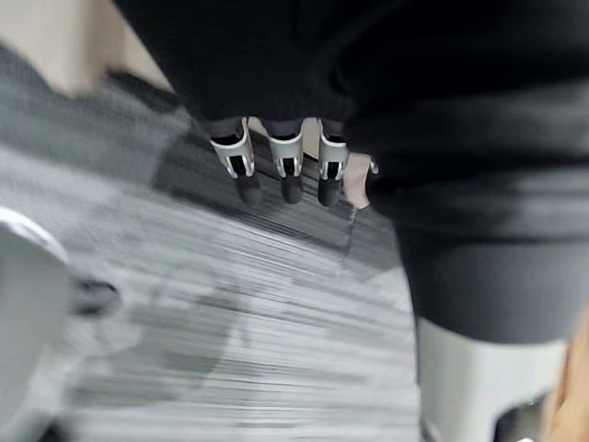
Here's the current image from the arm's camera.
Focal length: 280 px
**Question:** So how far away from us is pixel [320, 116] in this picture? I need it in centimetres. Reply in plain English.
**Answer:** From the lens, pixel [320, 116] is about 8.2 cm away.

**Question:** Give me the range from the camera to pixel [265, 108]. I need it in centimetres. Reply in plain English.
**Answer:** The camera is separated from pixel [265, 108] by 7.9 cm.

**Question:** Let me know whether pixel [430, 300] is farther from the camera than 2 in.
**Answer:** Yes.

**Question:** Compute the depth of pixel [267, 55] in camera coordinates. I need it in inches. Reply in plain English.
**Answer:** From where the picture was taken, pixel [267, 55] is about 2.5 in away.

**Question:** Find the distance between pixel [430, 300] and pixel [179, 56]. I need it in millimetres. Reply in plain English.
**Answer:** Measured in 3D, the distance from pixel [430, 300] to pixel [179, 56] is 85 mm.

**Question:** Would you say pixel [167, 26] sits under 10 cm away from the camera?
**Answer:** Yes.

